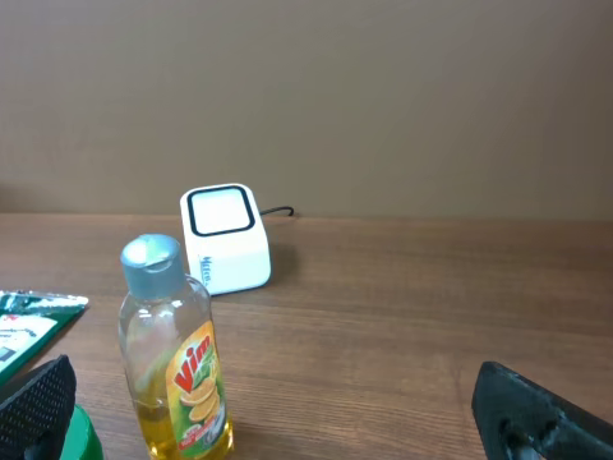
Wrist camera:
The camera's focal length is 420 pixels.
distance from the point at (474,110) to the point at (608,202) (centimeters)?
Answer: approx. 22.6 cm
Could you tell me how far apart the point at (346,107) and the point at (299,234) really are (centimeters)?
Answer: approx. 18.5 cm
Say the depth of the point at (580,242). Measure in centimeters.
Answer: approx. 54.3 cm
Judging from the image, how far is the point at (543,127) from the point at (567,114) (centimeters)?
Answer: approx. 2.9 cm
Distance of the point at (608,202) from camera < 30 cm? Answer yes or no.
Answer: no
